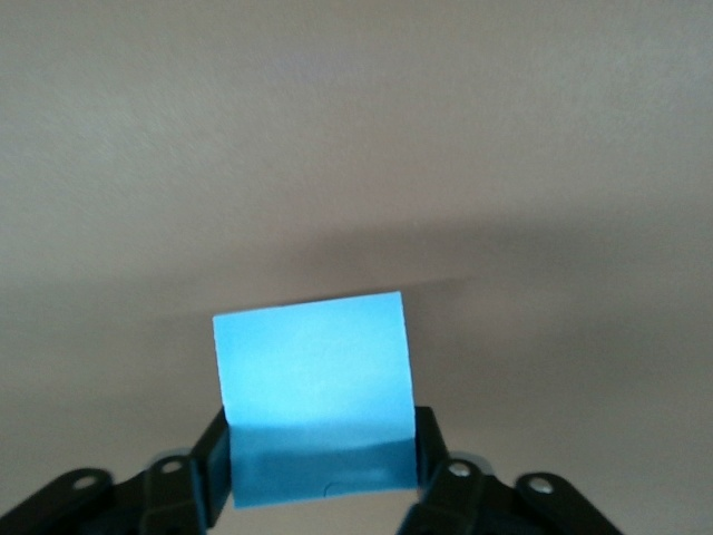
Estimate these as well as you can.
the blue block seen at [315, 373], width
about 6.1 cm

